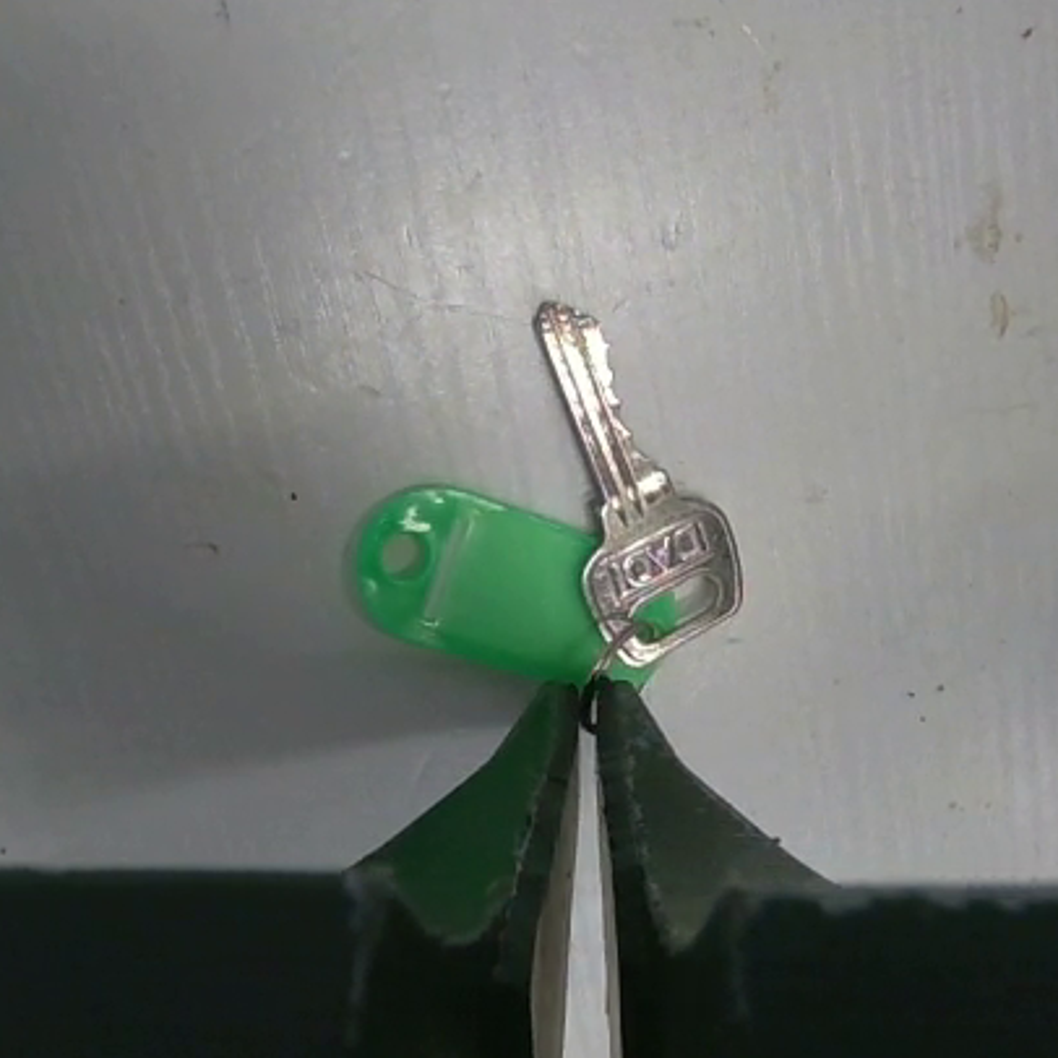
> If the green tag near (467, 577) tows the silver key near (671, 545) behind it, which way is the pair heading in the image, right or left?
Left.
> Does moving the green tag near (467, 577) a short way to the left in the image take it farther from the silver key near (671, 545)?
Yes.
